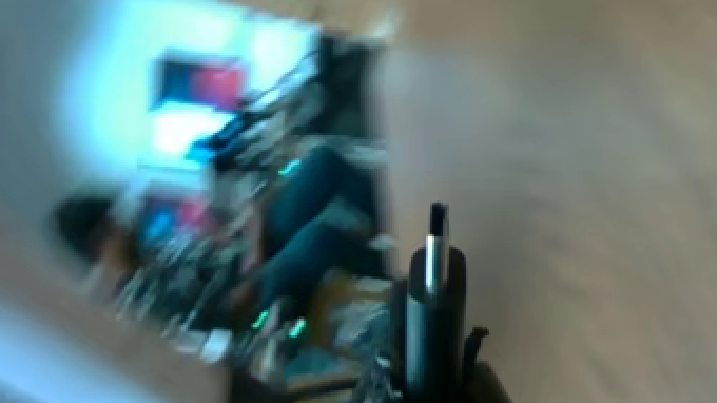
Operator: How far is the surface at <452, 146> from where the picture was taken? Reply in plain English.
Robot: The surface at <452, 146> is at a depth of 457 mm.
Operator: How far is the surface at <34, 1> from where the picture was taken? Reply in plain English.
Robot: The surface at <34, 1> is at a depth of 3227 mm.
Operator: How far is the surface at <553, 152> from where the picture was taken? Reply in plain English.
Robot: The surface at <553, 152> is at a depth of 317 mm.
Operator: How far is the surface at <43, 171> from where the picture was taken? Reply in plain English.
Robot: The surface at <43, 171> is at a depth of 3200 mm.
